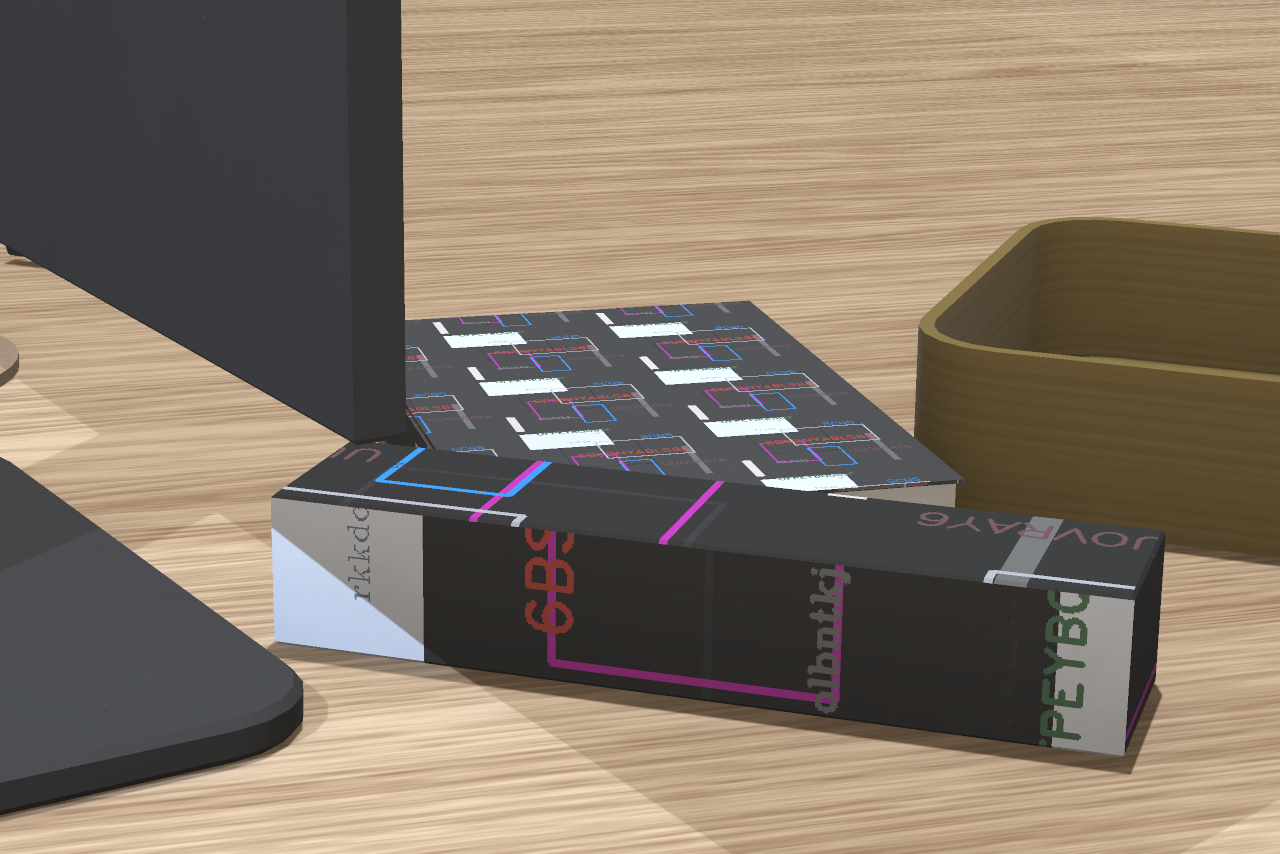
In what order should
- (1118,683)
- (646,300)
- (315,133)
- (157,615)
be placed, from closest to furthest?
(315,133) → (1118,683) → (157,615) → (646,300)

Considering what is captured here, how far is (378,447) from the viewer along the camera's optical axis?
2.297 ft

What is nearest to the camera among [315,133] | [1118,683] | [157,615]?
[315,133]

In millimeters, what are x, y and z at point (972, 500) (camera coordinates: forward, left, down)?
(768, -89, 20)

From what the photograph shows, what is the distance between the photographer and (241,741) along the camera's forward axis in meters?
0.608

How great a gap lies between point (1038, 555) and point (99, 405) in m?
0.340

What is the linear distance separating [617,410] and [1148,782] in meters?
0.232

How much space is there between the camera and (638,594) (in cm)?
64.2

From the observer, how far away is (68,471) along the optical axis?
79.9 centimetres

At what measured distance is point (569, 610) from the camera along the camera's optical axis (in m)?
0.649

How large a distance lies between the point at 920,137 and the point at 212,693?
0.705m

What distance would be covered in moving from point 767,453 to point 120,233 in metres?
0.330

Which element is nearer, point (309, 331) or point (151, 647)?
point (309, 331)

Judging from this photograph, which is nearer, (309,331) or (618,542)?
(309,331)

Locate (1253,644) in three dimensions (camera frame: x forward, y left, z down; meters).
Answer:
(0.683, -0.146, 0.052)

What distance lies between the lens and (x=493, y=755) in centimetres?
61.5

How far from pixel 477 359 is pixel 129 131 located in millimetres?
402

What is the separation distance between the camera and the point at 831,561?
62.6 cm

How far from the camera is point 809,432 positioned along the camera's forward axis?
775 millimetres

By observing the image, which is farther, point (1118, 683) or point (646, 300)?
point (646, 300)

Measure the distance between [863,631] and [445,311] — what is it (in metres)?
0.370

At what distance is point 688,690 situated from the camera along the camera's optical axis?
2.117ft

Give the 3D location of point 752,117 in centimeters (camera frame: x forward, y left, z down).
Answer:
(130.5, -5.1, -14.0)
